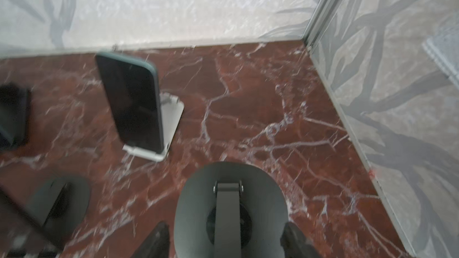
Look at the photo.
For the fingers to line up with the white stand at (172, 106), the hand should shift 9.0 cm left.
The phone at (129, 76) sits 18.7 cm from the gripper's fingertips.
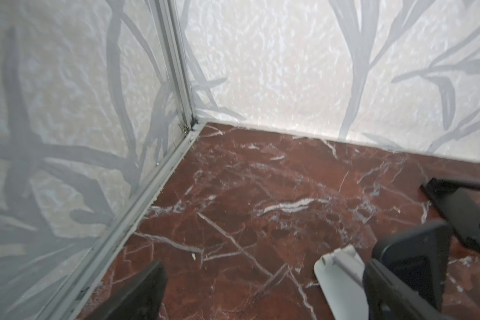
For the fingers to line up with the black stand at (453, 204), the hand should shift 32.4 cm right.
